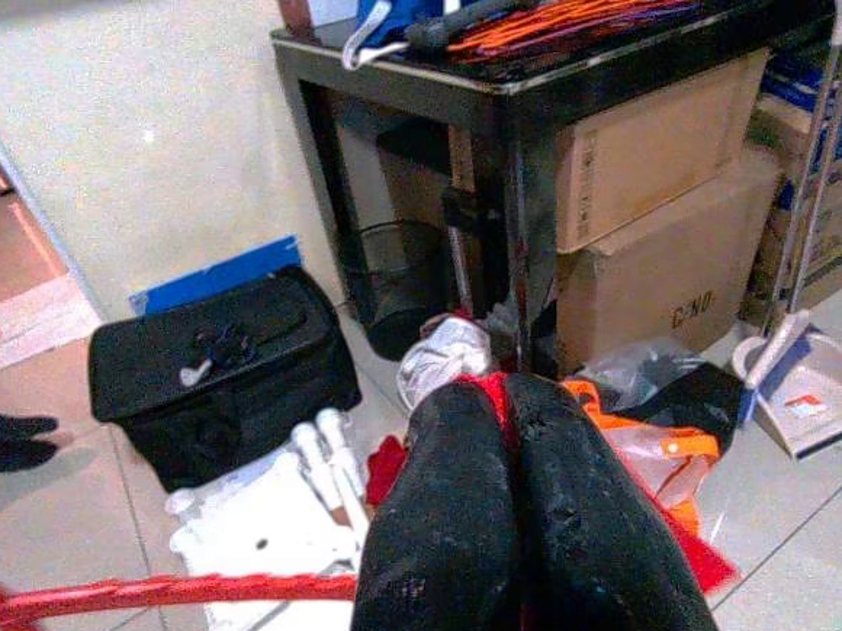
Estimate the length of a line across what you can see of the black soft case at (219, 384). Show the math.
Physical size: about 45.1 cm
Edges: (100, 421), (346, 345)
Apparent size = sqrt((346 - 100)^2 + (421 - 345)^2) = 257 px
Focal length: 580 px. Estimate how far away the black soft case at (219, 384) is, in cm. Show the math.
Distance from the camera = focal length * physical size / apparent size = 580 * 45.1 / 257 = 101.8 cm
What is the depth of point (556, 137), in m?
0.787
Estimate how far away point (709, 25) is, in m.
0.812
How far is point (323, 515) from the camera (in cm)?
96.4
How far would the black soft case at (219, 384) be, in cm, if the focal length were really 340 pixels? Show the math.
Distance from the camera = focal length * physical size / apparent size = 340 * 45.1 / 257 = 59.7 cm
